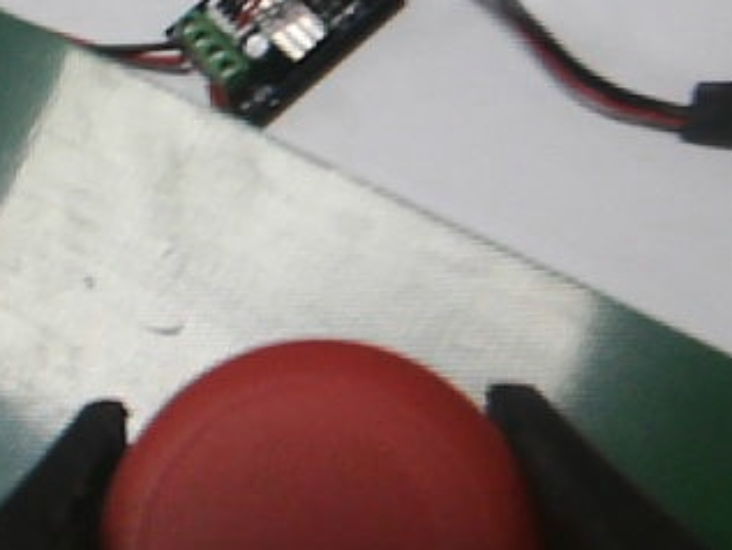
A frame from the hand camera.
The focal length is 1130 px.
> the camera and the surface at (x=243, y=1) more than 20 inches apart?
no
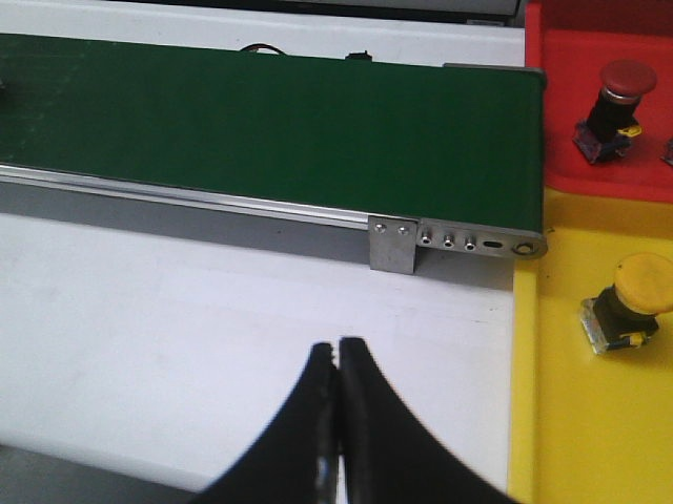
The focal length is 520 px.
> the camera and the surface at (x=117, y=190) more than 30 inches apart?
no
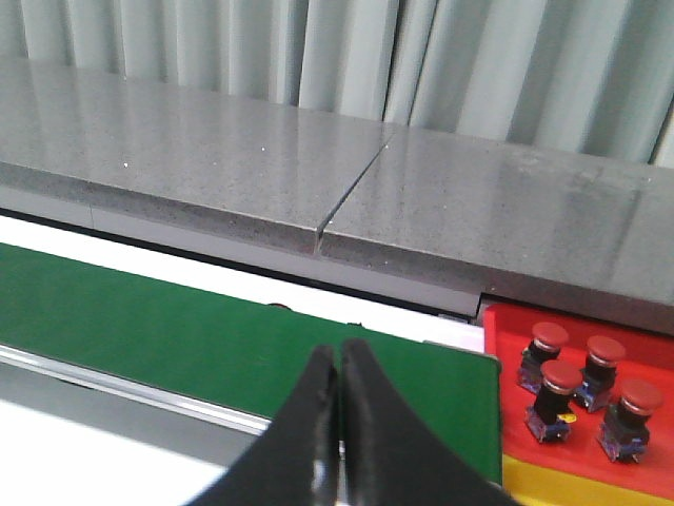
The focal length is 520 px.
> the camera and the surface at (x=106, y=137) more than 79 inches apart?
no
